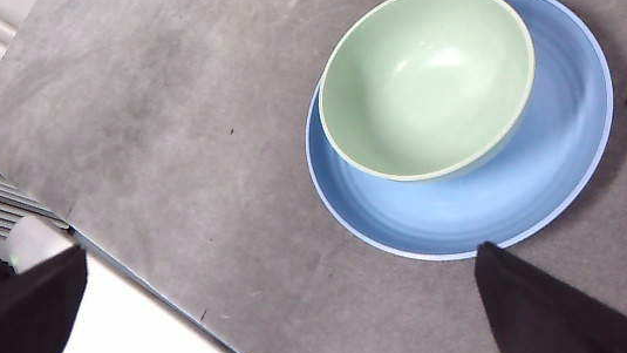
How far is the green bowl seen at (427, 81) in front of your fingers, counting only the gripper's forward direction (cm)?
The green bowl is 27.1 centimetres ahead.
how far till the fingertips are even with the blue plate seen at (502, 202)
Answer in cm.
Close to 18.7 centimetres.
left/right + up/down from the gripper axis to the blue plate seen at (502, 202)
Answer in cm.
Shift 13.7 centimetres to the right and 8.7 centimetres down.
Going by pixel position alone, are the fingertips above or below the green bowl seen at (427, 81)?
The fingertips appear below the green bowl seen at (427, 81) in the shot.
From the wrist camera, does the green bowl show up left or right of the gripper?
For the green bowl, it's right.
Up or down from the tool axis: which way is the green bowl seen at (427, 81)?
In gripper coordinates, the vertical direction toward the green bowl seen at (427, 81) is down.
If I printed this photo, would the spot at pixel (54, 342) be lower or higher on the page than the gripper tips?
The spot at pixel (54, 342) is lower in the photo.
